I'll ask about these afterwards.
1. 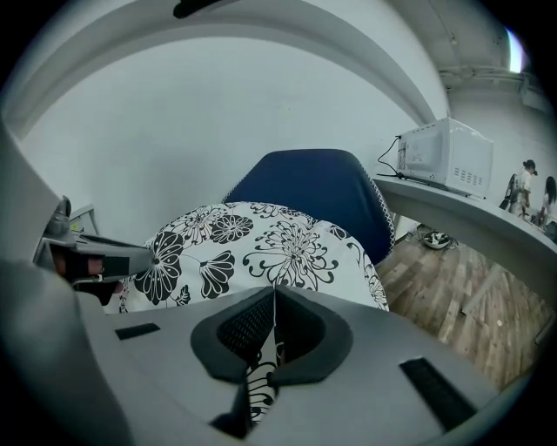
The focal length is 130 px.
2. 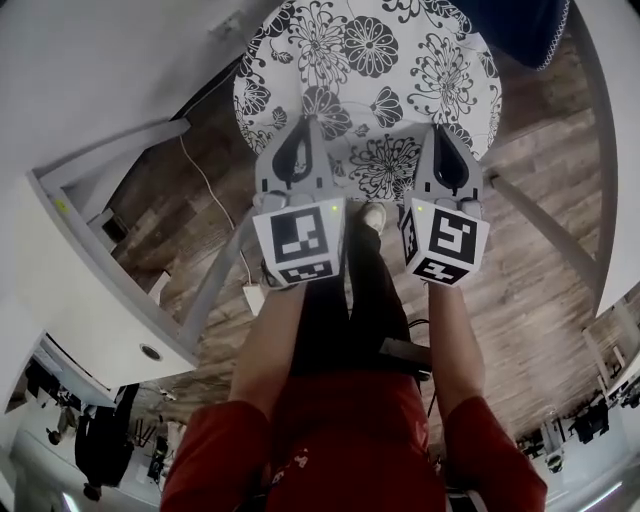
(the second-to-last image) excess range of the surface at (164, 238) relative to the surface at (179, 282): 1.2 inches
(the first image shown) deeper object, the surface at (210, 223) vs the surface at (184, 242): the surface at (210, 223)
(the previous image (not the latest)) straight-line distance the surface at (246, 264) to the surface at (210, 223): 3.5 inches
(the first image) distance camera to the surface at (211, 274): 4.9 inches
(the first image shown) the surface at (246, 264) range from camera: 5.3 inches
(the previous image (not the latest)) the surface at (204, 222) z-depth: 7.1 inches
